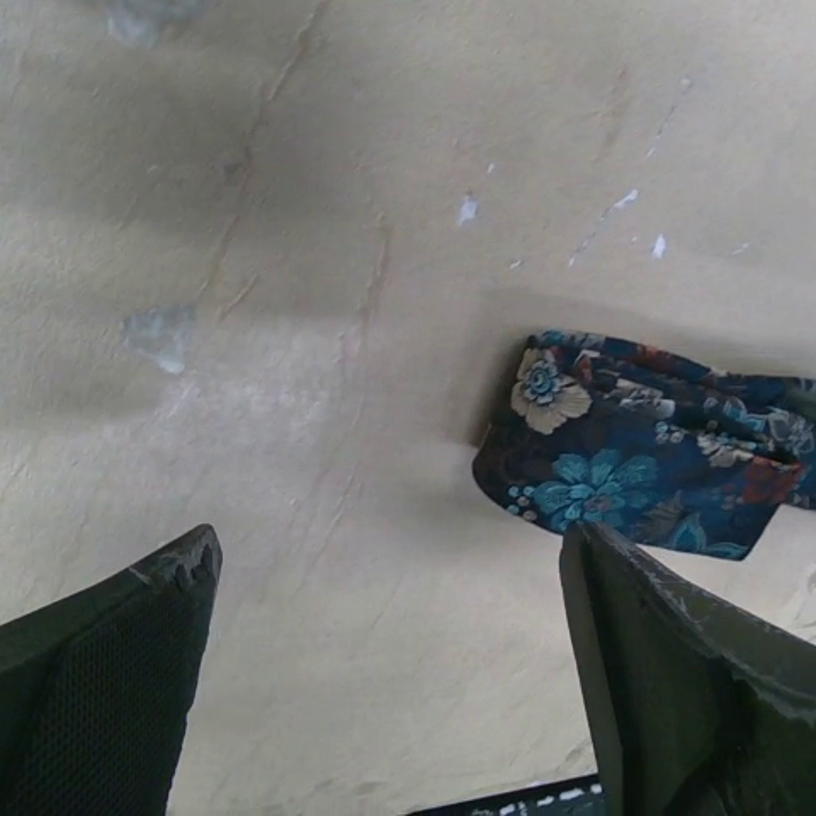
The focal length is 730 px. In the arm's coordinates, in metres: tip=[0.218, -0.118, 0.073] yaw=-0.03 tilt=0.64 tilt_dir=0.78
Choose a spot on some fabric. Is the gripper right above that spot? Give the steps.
Fabric: pixel (650, 442)
Going straight down, the gripper lands at: (309, 428)
Gap right in the picture ≈ 0.075 m
Gap up in the picture ≈ 0.002 m
Picture right, in the arm's axes = (cos(yaw), sin(yaw)) = (cos(-0.03), sin(-0.03)) = (1.000, -0.030)
Picture up, in the arm's axes = (-sin(yaw), cos(yaw)) = (0.030, 1.000)
Move = gap right · picture right + gap up · picture up = 0.075 · (1.000, -0.030) + 0.002 · (0.030, 1.000) = (0.075, 0.000) m
Goal = tip + move = (0.218, -0.118) + (0.075, 0.000) = (0.293, -0.118) m
Distance to move = √(0.075² + 0.000²) = 0.075 m
Lined up (within 0.02 m)? 0.075 ≥ 0.02, so no
